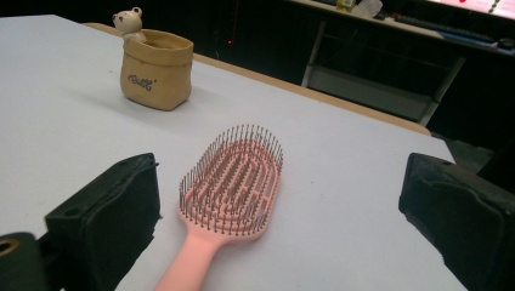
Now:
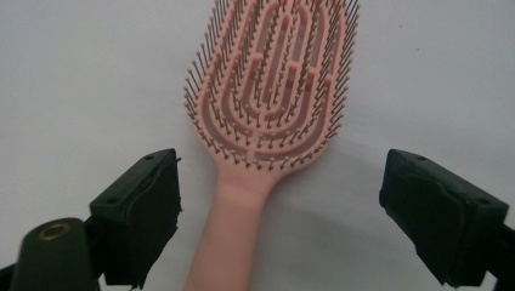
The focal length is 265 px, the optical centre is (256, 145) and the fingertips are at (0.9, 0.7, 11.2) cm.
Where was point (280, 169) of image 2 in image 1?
[229, 235]
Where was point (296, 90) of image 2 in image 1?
[245, 200]
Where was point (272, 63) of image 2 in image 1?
[232, 185]
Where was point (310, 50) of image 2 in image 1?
[254, 180]
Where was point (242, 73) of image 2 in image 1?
[214, 187]
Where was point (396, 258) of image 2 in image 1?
out of view
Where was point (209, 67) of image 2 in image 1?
[195, 182]
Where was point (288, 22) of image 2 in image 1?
[244, 167]
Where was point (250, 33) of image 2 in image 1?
[222, 170]
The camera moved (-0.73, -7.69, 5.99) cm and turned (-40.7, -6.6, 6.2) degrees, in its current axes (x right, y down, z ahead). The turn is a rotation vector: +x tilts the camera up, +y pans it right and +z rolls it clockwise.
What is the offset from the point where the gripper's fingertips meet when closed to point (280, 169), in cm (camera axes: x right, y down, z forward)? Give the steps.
Match in image 1: (229, 235)
Lens distortion: small
Without the rotation = (229, 235) rotated by (40.7, 6.6, -6.2) degrees = (260, 39)
Parallax in y = 39 - 169 = -130 px
Pixels from centre = 39 - 145 = -106 px
Depth = (focal length × move down - pixels from centre × move ahead) / parallax = (265 × (-7.69) - (-106) × 5.99) / (-130) = (-2037.85 - (-634.94)) / (-130) = -1402.91 / (-130) = 10.8 cm
Right of the camera = (x - centre x) × depth / focal length = (280 - 256) × 10.8 / 265 = 1.0 cm
Down from the camera = (y - centre y) × depth / focal length = (169 - 145) × 10.8 / 265 = 1.0 cm
From the fingertips = (right, down, depth) - fingertips = (1.0, 1.0, 10.8) - (0.9, 0.7, 11.2) = (0.1, 0.3, -0.4) cm
Is that point where the fingertips would close? yes
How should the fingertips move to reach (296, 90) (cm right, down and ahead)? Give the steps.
Match in image 1: (245, 200)
Lens distortion: small
Without the rotation = (245, 200) rotated by (40.7, 6.6, -6.2) degrees = (273, -3)
Parallax in y = -3 - 90 = -93 px
Pixels from centre = -3 - 145 = -148 px
Depth = (focal length × move down - pixels from centre × move ahead) / parallax = (265 × (-7.69) - (-148) × 5.99) / (-93) = (-2037.85 - (-886.52)) / (-93) = -1151.33 / (-93) = 12.4 cm
Right of the camera = (x - centre x) × depth / focal length = (296 - 256) × 12.4 / 265 = 1.9 cm
Down from the camera = (y - centre y) × depth / focal length = (90 - 145) × 12.4 / 265 = -2.6 cm
From the fingertips = (right, down, depth) - fingertips = (1.9, -2.6, 12.4) - (0.9, 0.7, 11.2) = (1.0, -3.3, 1.2) cm
Is that point where the fingertips would close? no
